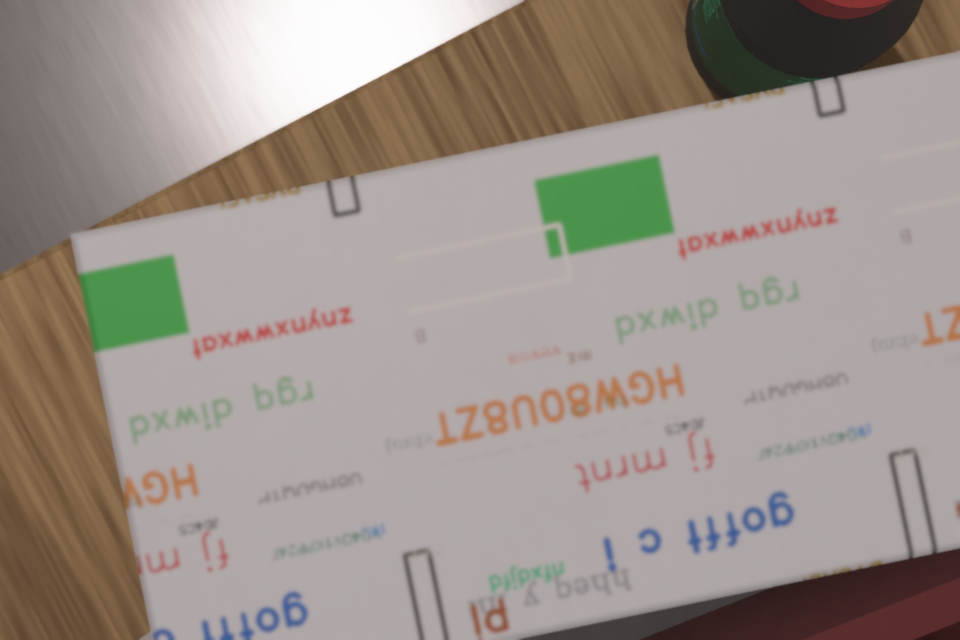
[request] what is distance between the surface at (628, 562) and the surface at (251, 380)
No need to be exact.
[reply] Approximately 2 in.
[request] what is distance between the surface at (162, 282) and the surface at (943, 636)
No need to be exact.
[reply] Approximately 13 in.
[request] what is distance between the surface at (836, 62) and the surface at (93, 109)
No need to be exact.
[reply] Approximately 35 in.
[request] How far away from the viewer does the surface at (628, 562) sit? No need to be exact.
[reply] Maybe 9 in.
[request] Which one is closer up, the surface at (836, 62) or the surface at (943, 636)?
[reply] The surface at (836, 62) is closer to the camera.
